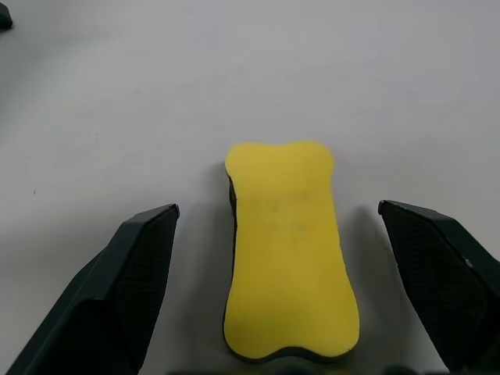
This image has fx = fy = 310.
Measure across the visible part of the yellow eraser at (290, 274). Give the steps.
True size ≈ 6.8 cm
Opposite edges: (287, 145), (292, 355)
Apparent size = √((292 - 287)² + (355 - 145)²) = 210 px
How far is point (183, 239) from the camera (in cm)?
10.9
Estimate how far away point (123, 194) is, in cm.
12.2
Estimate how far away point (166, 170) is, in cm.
12.8
